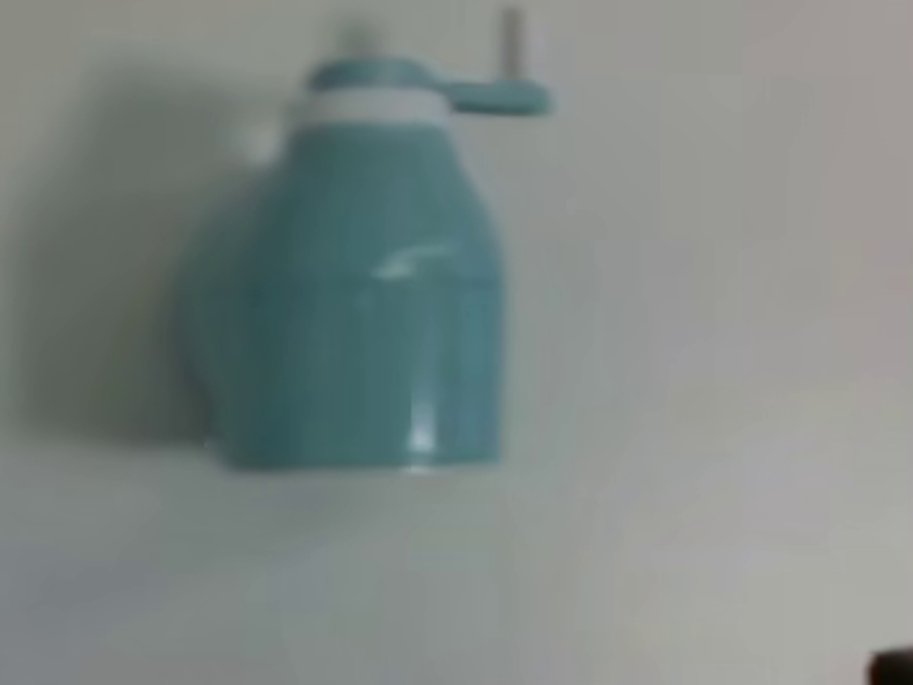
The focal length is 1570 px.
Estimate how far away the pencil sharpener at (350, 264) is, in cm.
35.1
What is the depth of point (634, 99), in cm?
41.8
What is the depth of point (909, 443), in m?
0.422
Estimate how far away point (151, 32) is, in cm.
39.8
